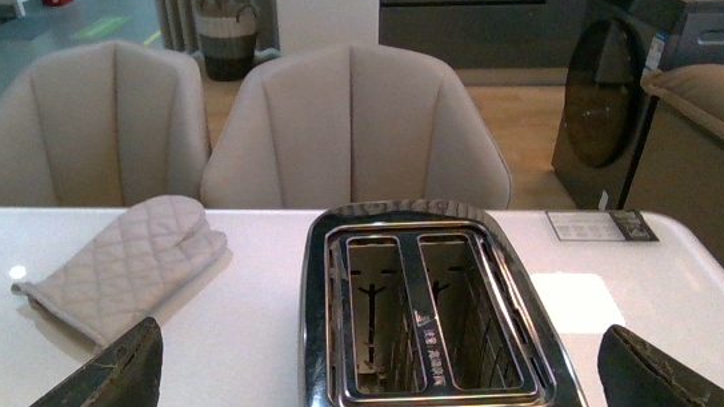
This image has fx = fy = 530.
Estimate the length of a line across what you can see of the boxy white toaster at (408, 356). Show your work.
Actual size ≈ 15.3 cm
Endpoints: (302, 356), (568, 356)
Size in pixels = 568 - 302 = 266 px
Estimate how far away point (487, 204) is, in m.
0.850
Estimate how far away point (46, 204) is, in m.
1.021
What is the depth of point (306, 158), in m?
0.922
